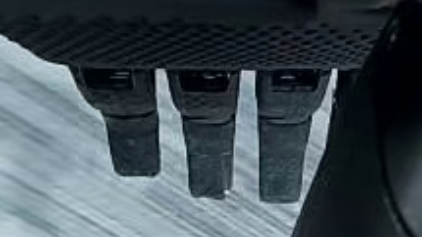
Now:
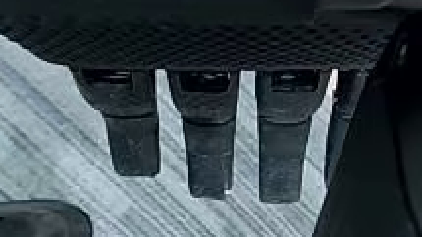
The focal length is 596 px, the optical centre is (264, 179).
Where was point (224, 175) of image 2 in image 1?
on the gripper
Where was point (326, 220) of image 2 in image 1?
on the gripper
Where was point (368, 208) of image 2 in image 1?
on the gripper
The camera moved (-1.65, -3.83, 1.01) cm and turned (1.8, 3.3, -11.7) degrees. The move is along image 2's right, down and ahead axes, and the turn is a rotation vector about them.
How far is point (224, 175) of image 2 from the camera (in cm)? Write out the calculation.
Match in image 1: it moves with the camera, so can't triangulate
Depth ≈ 19.2 cm
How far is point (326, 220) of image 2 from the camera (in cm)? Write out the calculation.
Match in image 1: it moves with the camera, so can't triangulate
Depth ≈ 7.1 cm
